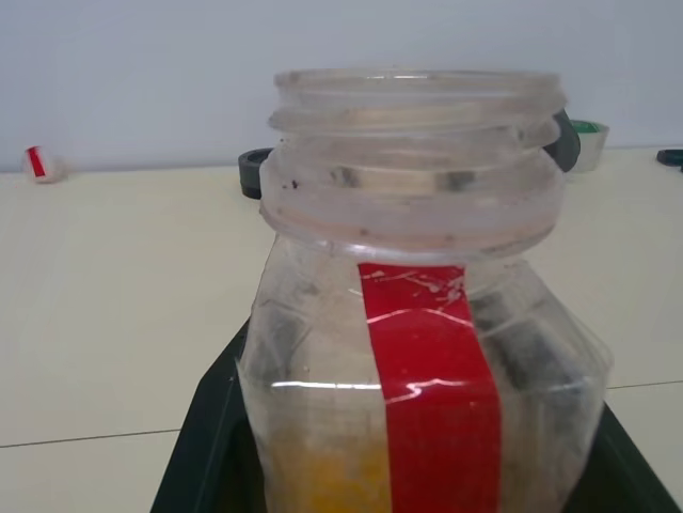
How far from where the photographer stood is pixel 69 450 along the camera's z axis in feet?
0.596

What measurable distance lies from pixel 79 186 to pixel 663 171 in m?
0.663

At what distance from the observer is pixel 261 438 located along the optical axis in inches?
2.44

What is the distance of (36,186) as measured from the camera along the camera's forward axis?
46.1 cm

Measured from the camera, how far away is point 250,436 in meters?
0.063

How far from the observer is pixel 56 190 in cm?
45.0

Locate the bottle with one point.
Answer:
(415,322)

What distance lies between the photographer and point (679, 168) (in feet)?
1.607

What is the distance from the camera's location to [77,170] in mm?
494

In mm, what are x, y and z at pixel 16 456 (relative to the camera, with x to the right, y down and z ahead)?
(-139, 85, 179)

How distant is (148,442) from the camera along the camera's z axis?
18.5 cm

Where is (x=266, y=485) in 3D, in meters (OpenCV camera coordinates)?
(-0.011, 0.035, 0.064)
